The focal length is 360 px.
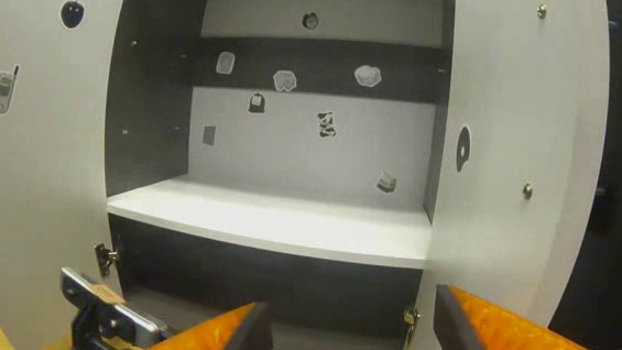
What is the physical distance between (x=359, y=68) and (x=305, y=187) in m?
0.295

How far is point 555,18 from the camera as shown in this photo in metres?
0.118

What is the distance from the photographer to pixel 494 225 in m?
0.191

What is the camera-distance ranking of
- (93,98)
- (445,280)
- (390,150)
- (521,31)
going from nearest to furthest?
(521,31), (445,280), (93,98), (390,150)

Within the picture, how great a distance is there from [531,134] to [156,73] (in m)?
0.612

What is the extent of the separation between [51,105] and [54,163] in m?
0.083

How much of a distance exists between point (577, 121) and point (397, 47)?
587 millimetres

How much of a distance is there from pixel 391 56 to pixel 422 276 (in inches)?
18.62

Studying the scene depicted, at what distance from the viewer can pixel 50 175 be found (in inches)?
13.90

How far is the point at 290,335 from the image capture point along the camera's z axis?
494 millimetres

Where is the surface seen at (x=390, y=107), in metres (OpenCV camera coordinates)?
(0.154, -0.149, 0.658)

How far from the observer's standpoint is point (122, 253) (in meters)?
0.516

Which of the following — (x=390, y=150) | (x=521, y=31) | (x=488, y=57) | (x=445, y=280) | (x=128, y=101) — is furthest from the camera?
(x=390, y=150)

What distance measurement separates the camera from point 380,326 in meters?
0.518

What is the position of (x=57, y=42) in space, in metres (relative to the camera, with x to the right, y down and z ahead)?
(-0.321, -0.175, 0.319)

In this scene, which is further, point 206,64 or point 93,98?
point 206,64

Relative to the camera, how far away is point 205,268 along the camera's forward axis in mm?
668

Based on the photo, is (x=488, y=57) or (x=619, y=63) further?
(x=619, y=63)

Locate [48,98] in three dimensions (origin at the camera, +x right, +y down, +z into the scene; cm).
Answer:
(-32.7, -9.7, 33.1)

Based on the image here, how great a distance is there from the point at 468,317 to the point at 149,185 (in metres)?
0.611

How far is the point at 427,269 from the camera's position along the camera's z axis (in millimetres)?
379

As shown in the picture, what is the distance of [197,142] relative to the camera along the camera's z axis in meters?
0.753

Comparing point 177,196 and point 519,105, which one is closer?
point 519,105
